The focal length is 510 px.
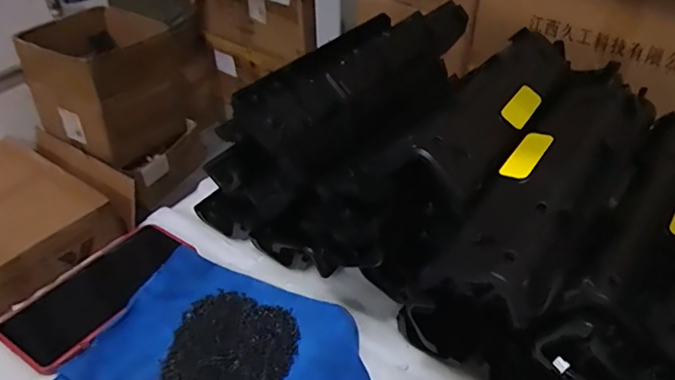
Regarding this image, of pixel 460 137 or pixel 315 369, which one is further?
pixel 315 369

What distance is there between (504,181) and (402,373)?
7.71 inches

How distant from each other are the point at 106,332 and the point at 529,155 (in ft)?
1.24

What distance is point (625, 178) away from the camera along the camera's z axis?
386 millimetres

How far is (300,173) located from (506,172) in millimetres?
180

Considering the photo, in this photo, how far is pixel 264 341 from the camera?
0.45 metres

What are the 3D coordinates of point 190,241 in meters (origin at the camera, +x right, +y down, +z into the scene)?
(-0.150, 0.055, 0.550)

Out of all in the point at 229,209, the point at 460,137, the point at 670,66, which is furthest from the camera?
the point at 670,66

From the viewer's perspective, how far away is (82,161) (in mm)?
1668

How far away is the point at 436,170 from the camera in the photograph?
35.5cm

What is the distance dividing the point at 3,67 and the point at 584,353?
5.186 ft

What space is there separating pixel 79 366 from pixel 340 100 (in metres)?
0.31

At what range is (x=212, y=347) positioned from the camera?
44.5 cm

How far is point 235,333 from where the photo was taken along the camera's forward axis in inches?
17.87

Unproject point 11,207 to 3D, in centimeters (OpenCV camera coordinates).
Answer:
(-86.0, 5.0, 147.5)

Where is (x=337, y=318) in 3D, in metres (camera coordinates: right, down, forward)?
(0.001, 0.115, 0.453)

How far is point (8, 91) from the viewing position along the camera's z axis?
1.51 m

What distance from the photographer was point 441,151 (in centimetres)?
35.4

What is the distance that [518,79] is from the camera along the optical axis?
427mm

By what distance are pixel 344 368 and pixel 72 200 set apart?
1.32 m

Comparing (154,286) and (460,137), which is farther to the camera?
(154,286)

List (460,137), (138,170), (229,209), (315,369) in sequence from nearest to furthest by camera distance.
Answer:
(460,137), (315,369), (229,209), (138,170)
